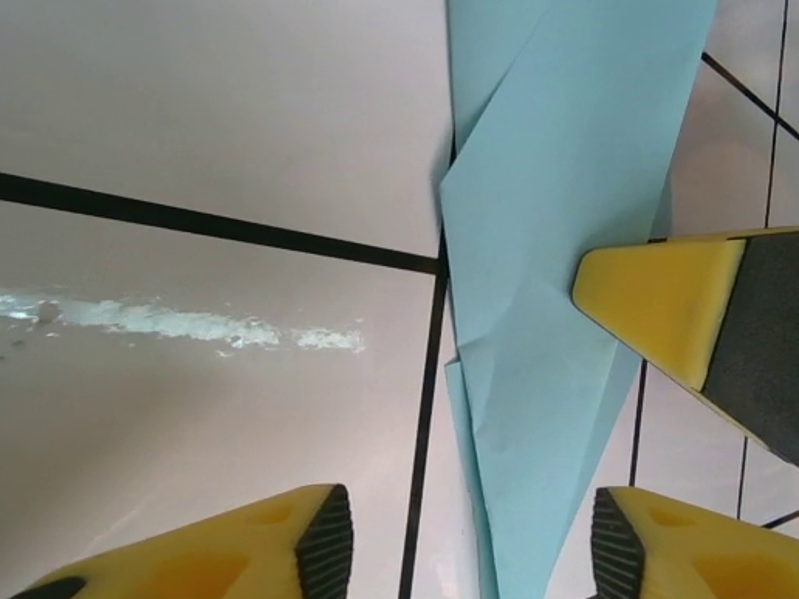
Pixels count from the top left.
Horizontally in the image, which side of the white scuff near (116, 318) is the gripper on?
right
Is advancing the gripper 3cm enough to take its fingertips past the white scuff near (116, 318)?
Yes
